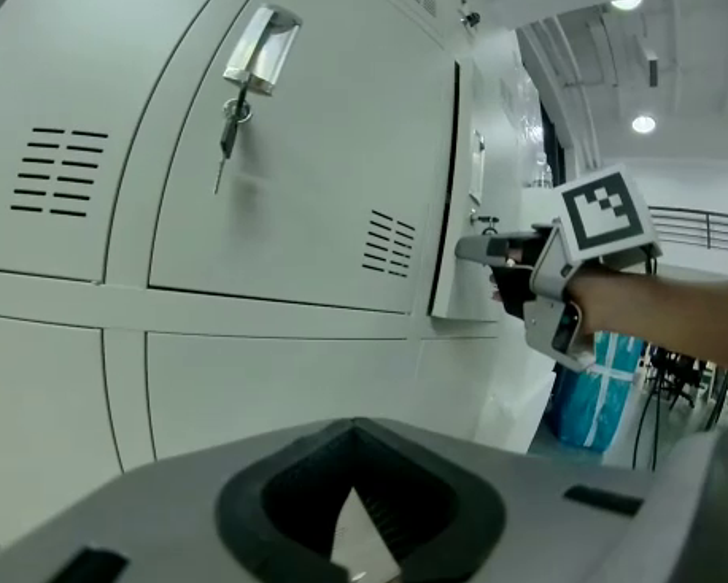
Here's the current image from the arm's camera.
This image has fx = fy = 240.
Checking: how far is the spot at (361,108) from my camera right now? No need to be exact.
21 cm
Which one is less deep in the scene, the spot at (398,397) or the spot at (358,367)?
the spot at (358,367)
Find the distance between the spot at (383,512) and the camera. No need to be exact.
8 cm
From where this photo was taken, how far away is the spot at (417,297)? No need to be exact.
29 cm
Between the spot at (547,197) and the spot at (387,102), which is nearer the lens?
the spot at (387,102)
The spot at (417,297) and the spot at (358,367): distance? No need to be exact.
11 cm
